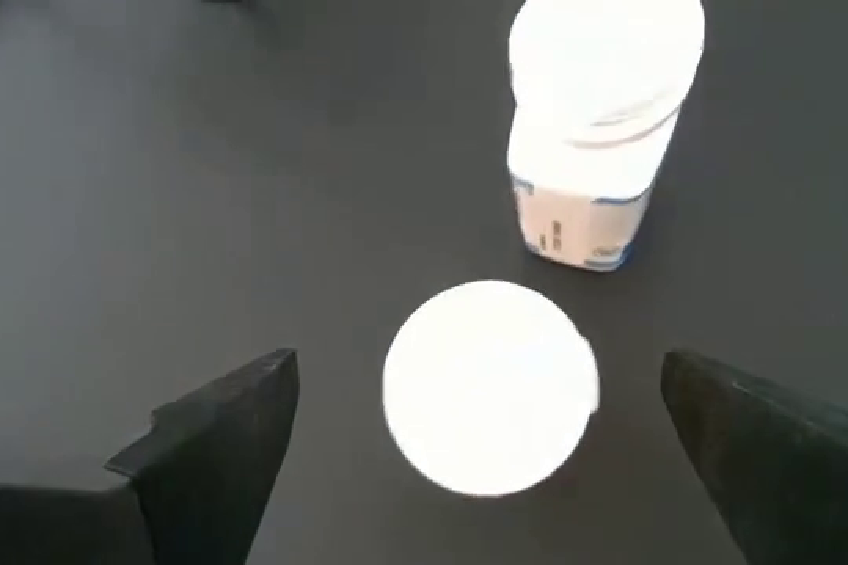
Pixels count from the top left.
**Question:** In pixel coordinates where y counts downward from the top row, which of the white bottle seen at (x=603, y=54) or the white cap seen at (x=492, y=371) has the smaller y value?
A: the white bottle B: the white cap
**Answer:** A

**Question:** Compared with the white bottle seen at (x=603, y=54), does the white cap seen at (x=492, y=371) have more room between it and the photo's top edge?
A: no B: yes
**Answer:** B

